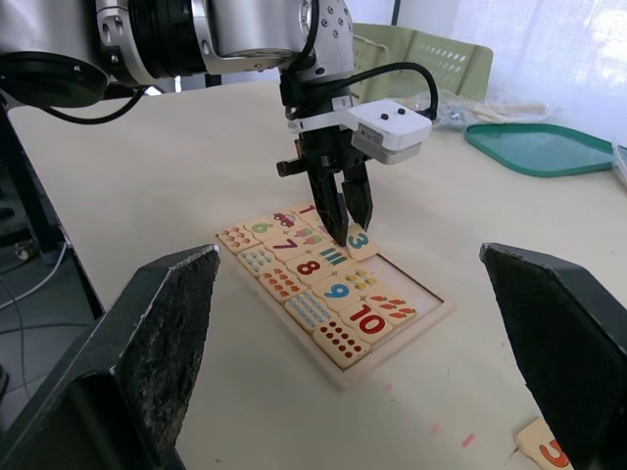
### Find the distance between the spot at column 344, row 327 and the camera.
27.8cm.

### Find the distance between the spot at column 287, row 355 and the camera.
25.9cm.

### Find the distance between the spot at column 303, row 258 and the camera.
33.9cm.

### Find the distance between the spot at column 127, row 326 and the camera.
6.1cm.

